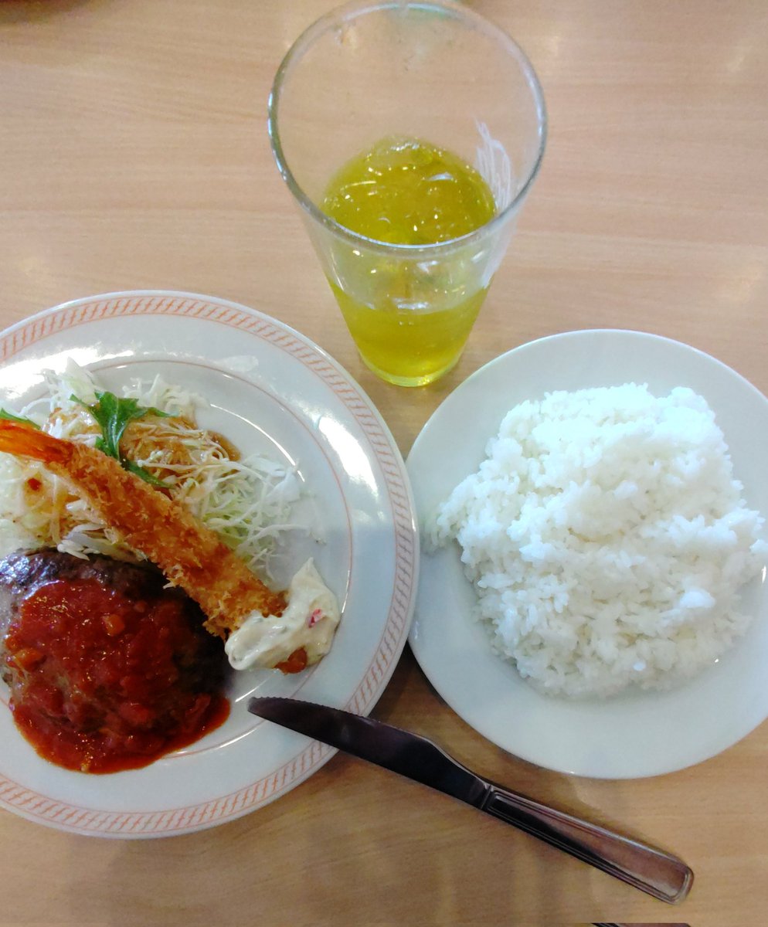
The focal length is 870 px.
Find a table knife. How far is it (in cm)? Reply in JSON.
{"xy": [481, 793], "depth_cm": 37.3}
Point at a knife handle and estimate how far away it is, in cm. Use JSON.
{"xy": [596, 844], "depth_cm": 37.2}
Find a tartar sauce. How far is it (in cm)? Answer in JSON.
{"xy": [290, 626], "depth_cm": 37.1}
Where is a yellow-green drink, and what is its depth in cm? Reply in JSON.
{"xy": [414, 289], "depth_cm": 35.3}
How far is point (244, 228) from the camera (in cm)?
46.4
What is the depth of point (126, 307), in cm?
42.0
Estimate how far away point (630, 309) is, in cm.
44.9
